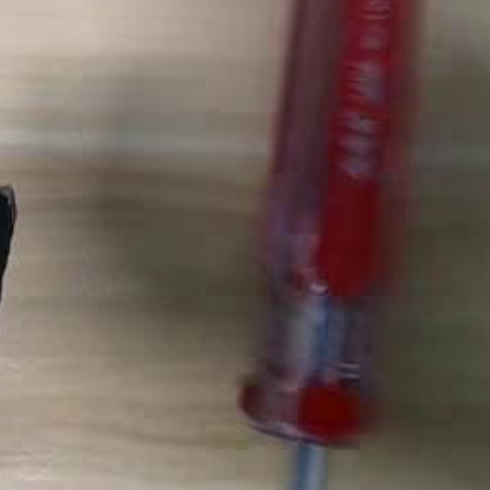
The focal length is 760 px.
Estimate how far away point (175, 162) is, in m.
0.139
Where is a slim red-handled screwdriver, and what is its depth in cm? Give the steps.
Location: (335, 198)
Endpoints: (266, 256), (386, 271)
Size in pixels = √((386 − 266)² + (271 − 256)²) = 121 px
True size ≈ 2.0 cm
Distance = focal length × true size / size in pixels = 760 × 2.0 / 121 = 12.6 cm
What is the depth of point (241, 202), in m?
0.138
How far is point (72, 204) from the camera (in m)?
0.135
